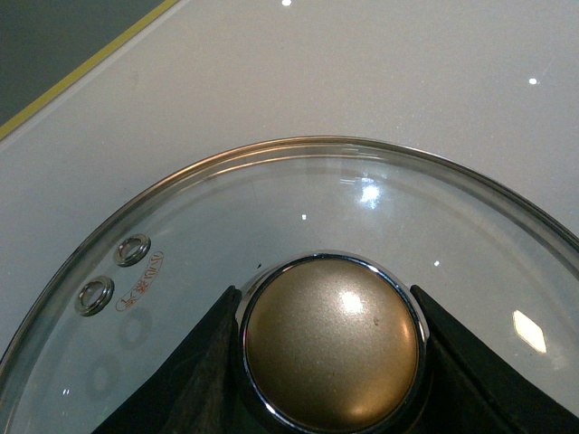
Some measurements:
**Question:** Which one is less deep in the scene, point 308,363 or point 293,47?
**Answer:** Point 308,363

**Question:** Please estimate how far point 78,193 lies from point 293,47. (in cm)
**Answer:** 16.8 centimetres

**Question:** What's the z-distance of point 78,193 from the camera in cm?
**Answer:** 20.0 centimetres

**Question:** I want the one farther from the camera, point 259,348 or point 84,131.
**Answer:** Point 84,131

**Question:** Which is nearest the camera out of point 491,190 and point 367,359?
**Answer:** Point 367,359

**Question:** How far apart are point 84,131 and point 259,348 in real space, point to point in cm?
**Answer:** 20.8 centimetres

